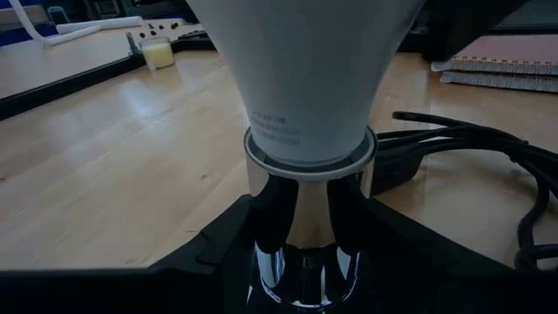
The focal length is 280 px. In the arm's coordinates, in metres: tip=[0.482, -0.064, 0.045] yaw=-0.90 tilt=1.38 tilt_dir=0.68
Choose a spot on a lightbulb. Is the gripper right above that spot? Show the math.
Lightbulb: at (304, 78)
Where the gripper would land: (306, 279)
Offset right in the picture ≈ -0.003 m
Offset up in the picture ≈ -0.027 m, after correcting for the viewing angle (in raw pixels, the point is above the landing spot)
Picture right, in the arm's axes = (cos(yaw), sin(yaw)) = (cos(-0.90), sin(-0.90)) = (0.622, -0.783)
Picture up, in the arm's axes = (-sin(yaw), cos(yaw)) = (0.783, 0.622)
Move = offset right × picture right + offset up × picture up = -0.003 × (0.622, -0.783) + (-0.027) × (0.783, 0.622) = (-0.023, -0.014) m
New position = tip + move = (0.482, -0.064) + (-0.023, -0.014) = (0.459, -0.078) m
Distance to move = √((-0.023)² + (-0.014)²) = 0.027 m
Lined up (within 0.02 m)? 0.027 ≥ 0.02, so no
